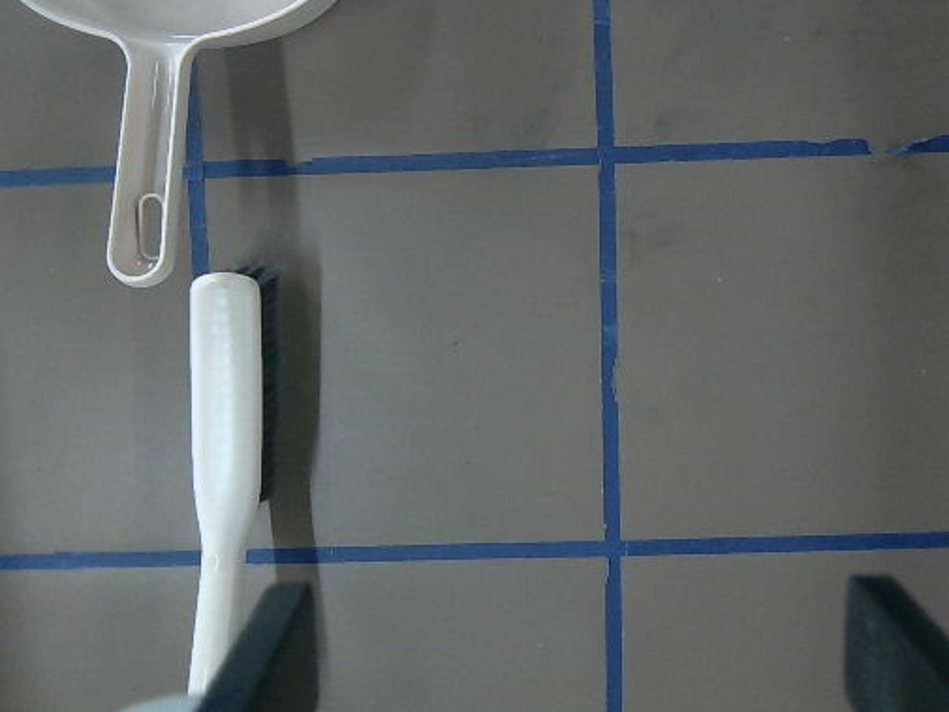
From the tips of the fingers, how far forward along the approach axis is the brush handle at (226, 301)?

0.314 m.

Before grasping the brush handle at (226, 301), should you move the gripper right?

No.

